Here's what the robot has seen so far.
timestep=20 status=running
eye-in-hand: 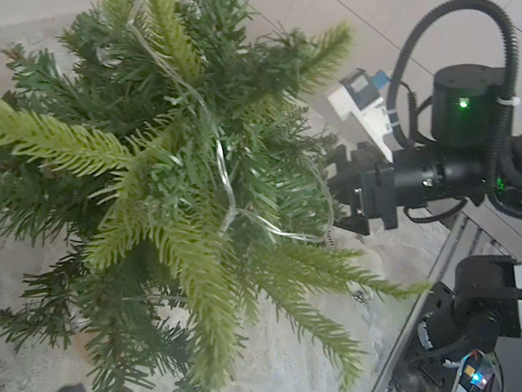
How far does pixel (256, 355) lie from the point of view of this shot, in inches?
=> 19.6 inches
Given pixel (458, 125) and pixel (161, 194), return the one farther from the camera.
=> pixel (458, 125)
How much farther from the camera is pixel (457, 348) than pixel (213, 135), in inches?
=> 14.3 inches
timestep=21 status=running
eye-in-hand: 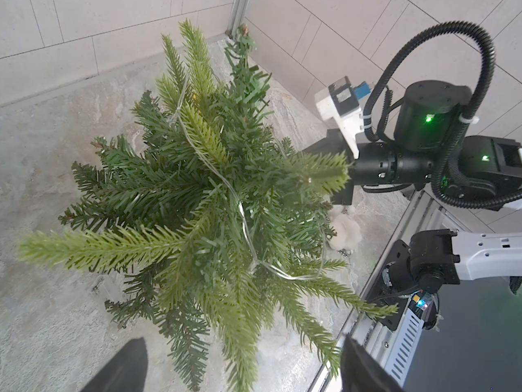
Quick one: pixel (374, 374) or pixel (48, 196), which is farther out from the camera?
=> pixel (48, 196)
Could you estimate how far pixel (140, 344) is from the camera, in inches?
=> 3.6 inches
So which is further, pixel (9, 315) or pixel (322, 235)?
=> pixel (9, 315)
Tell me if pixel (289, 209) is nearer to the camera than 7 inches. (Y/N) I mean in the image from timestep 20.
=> N
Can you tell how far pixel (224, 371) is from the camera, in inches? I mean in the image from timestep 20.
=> 6.4 inches
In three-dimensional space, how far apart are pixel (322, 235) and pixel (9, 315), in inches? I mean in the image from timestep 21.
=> 16.6 inches
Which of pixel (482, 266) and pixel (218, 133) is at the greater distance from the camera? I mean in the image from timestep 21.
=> pixel (482, 266)
